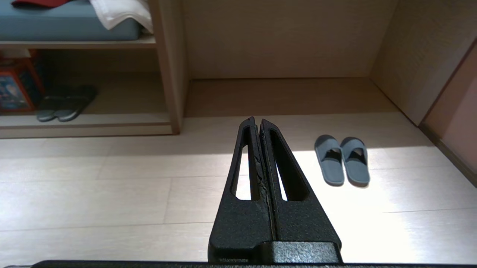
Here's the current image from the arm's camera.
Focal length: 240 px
(1) Keeping the camera still, which direction would the slipper have to move to be centred left-to-right in the image? Pick left or right.
(A) right (B) left
Solution: (B)
(2) For the slipper, the stationary target, which direction must the blue cushion @ (68,22) be moved horizontally in the image?
(A) right (B) left
Solution: (A)
(3) If the gripper fingers can only open to 20 cm, is the slipper too wide to fit between them?
(A) No (B) Yes
Solution: (A)
